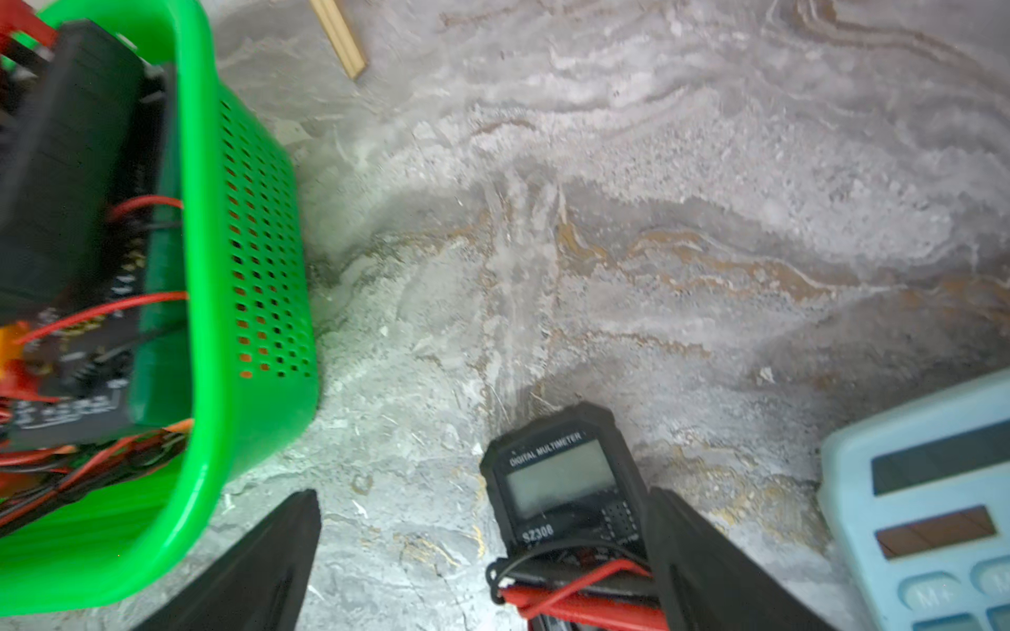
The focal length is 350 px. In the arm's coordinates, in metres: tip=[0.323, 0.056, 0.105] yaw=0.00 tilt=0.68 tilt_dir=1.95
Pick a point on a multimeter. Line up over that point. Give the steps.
Multimeter: pixel (562, 485)
Spot straight below the gripper: (530, 456)
Gap right in the picture: about 0.014 m
Gap up in the picture: about -0.010 m
Picture right, in the arm's axes = (cos(yaw), sin(yaw)) = (cos(0.00), sin(0.00)) = (1.000, 0.000)
Picture up, in the arm's axes = (-sin(yaw), cos(yaw)) = (0.000, 1.000)
Move = gap right * picture right + gap up * picture up = 0.014 * (1.000, 0.000) + (-0.010) * (0.000, 1.000) = (0.014, -0.010) m
Goal = tip + move = (0.323, 0.056) + (0.014, -0.010) = (0.337, 0.046) m
Length of the move = sqrt(0.014^2 + (-0.010)^2) = 0.017 m
Lined up to begin with (within 0.02 m)? 0.017 < 0.02, so yes
